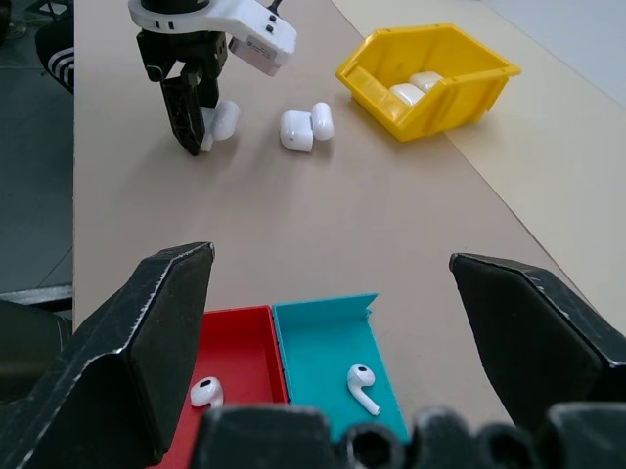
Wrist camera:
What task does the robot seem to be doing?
Sorting earbuds and their cases
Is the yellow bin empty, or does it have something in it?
The yellow bin has white cases in it.
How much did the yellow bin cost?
The photo can't show what the yellow bin cost.
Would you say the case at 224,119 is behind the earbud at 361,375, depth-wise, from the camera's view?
Yes
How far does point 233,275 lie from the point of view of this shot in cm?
27.9
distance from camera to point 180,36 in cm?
27.8
